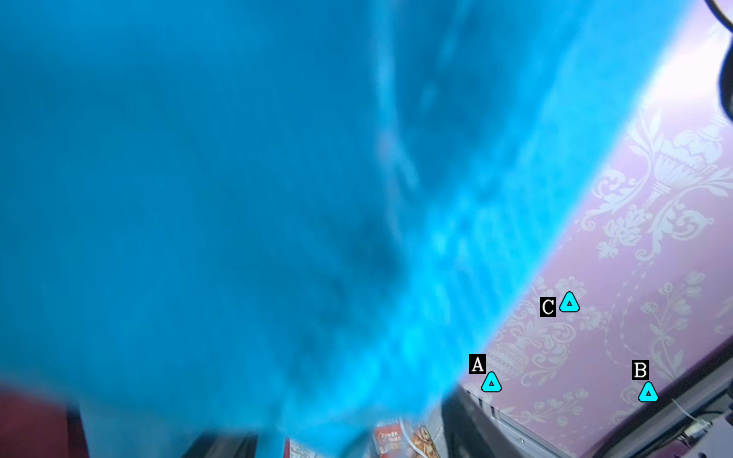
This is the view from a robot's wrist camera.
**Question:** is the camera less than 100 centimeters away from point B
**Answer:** yep

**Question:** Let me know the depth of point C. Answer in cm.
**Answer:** 55.6 centimeters from the camera.

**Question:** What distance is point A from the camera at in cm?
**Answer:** I'd estimate 63.8 centimeters.

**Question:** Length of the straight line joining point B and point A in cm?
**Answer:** approx 27.0 centimeters

